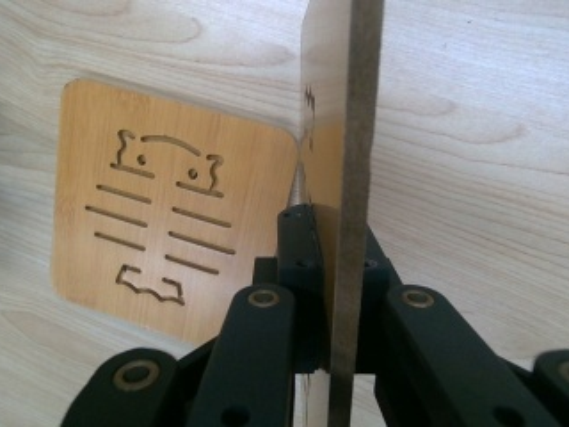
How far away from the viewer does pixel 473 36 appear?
177 mm

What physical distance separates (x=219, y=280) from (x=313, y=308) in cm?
15.2

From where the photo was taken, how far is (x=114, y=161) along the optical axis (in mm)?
220

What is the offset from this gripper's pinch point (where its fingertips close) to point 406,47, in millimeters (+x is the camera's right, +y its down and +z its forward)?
(49, -86, 71)

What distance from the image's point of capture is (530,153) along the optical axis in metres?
0.183

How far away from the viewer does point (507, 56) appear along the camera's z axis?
176mm

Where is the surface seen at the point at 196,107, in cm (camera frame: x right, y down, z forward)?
(-4.6, -5.6, 20.3)

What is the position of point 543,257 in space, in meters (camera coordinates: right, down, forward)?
(0.130, 0.022, 0.193)

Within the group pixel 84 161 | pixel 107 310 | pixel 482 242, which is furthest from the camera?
pixel 107 310

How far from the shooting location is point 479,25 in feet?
0.574

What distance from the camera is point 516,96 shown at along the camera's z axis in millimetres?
179

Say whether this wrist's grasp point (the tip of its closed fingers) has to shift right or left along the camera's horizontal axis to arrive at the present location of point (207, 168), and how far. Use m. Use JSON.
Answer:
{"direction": "left", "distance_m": 0.051}

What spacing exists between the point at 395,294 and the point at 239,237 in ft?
0.489

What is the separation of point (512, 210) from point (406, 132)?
0.215ft

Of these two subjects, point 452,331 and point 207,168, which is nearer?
point 452,331

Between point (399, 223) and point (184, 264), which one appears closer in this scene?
point (399, 223)

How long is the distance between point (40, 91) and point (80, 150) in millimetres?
45

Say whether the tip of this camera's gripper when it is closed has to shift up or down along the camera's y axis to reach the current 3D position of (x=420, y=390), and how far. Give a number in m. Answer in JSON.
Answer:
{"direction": "down", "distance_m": 0.020}

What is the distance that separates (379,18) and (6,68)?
0.260m

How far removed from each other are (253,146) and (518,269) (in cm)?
15.0

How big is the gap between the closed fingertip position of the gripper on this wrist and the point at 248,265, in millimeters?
112

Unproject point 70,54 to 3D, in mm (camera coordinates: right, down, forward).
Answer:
(-122, -91, 219)

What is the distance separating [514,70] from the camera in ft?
0.579

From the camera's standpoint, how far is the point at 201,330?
0.235 m

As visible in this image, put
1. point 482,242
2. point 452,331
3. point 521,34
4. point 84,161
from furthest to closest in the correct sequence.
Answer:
point 84,161, point 482,242, point 521,34, point 452,331

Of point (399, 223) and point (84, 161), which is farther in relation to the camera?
point (84, 161)

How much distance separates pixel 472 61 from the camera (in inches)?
7.05
